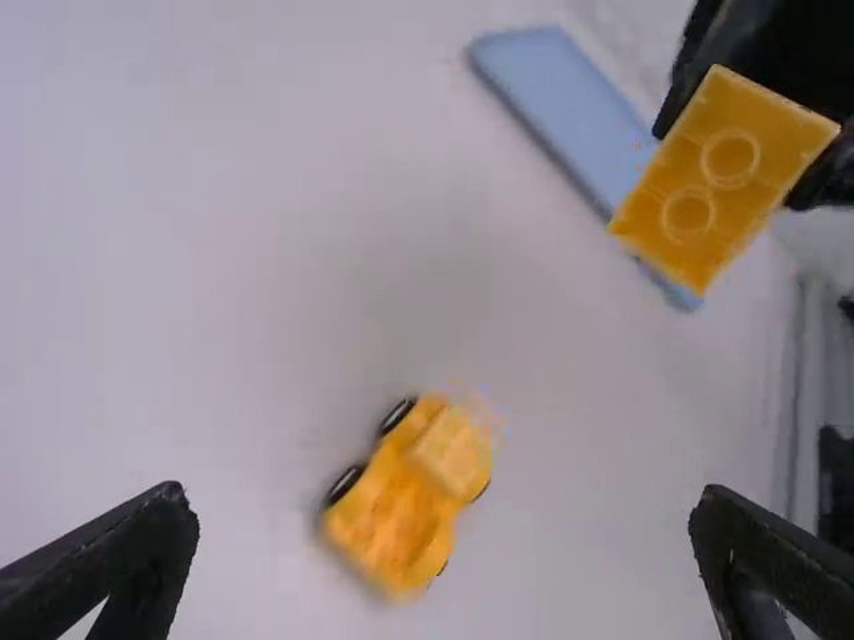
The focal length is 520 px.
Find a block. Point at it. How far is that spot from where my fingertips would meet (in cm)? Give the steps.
Where the fingertips would meet: at (441, 514), depth ≈ 9.5 cm
Block: at (719, 166), depth ≈ 12.1 cm
Ahead = object depth − fingertip depth = 12.1 − 9.5 = 2.6 cm
Right of the fingertips ≈ 6.5 cm
Down from the fingertips ≈ -7.2 cm
Distance = √(ahead² + right² + down²) = √(2.6² + 6.5² + (-7.2)²) = 10.0 cm
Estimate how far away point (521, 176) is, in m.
0.491
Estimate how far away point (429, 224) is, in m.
0.384
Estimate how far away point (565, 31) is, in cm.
73.9
